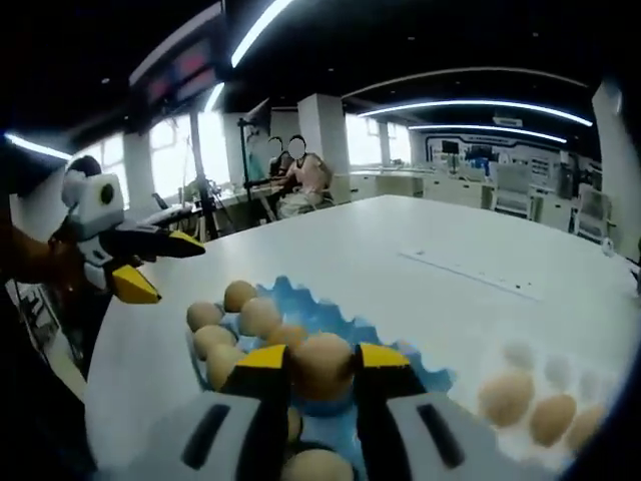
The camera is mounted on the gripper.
Is the surface at 201,379 in front of the surface at 445,256, as seen from the camera? Yes or no?
yes
Taking 10 inches as the threshold, is the surface at 259,253 beyond it from the camera? Yes or no?
yes
what depth is the surface at 233,379 at
Give it in inches. Tell me briefly.
Roughly 2.6 inches.
How long would a straight line from the surface at 445,256 to the surface at 484,156 be? Give it in inches. Tell me briefly.
Straight line: 204.9 inches.
